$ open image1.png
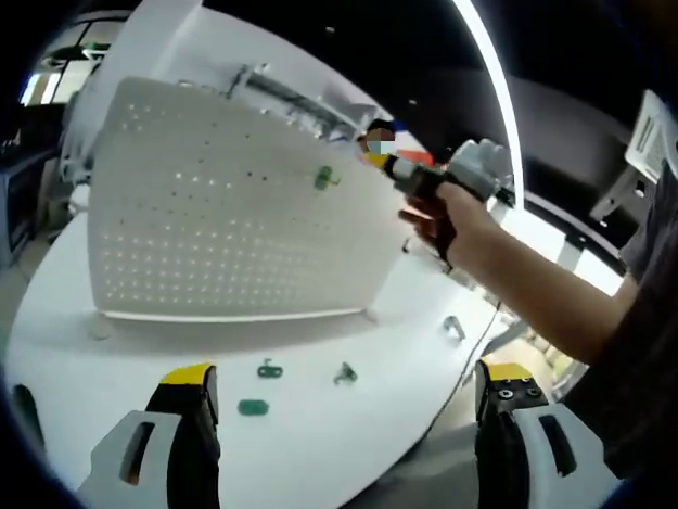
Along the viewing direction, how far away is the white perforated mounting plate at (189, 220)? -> 28.3 cm
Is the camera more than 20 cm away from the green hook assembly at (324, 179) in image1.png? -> yes
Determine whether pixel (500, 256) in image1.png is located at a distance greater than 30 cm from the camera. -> no
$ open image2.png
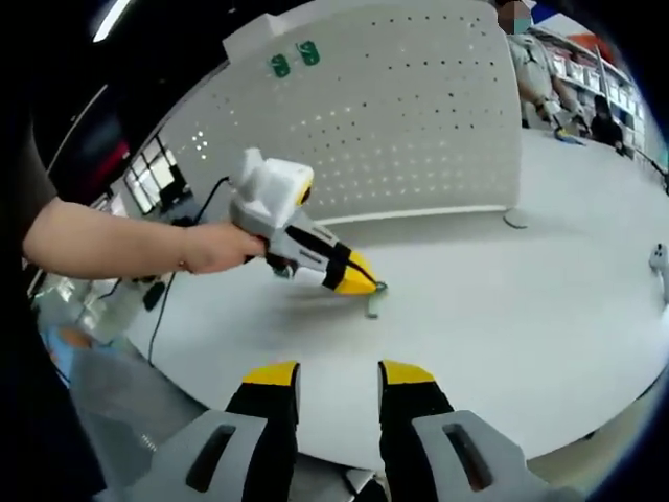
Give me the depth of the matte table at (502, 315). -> 19.1 cm
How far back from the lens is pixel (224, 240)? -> 20.2 cm
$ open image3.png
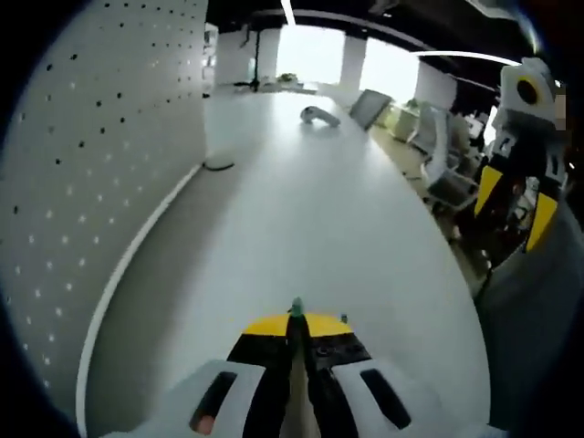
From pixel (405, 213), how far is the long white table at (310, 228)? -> 14.8 cm
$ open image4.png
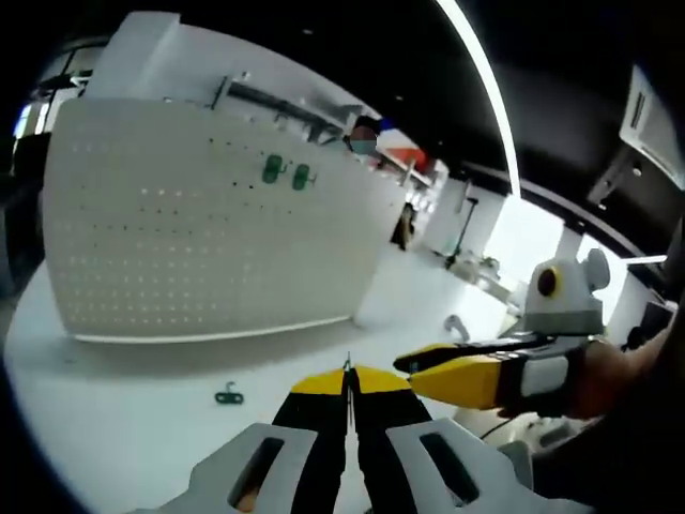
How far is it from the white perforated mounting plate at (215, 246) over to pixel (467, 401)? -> 34.5 cm
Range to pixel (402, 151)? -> 398.4 cm
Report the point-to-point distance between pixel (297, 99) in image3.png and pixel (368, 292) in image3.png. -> 125.0 cm
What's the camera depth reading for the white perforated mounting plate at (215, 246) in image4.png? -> 30.0 cm
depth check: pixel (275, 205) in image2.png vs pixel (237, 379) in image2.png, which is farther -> pixel (237, 379) in image2.png
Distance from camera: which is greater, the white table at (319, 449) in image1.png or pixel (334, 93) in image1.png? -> pixel (334, 93) in image1.png
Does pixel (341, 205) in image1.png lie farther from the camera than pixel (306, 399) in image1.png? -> yes
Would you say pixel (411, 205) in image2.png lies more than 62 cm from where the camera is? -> no
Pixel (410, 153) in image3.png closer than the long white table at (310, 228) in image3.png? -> no
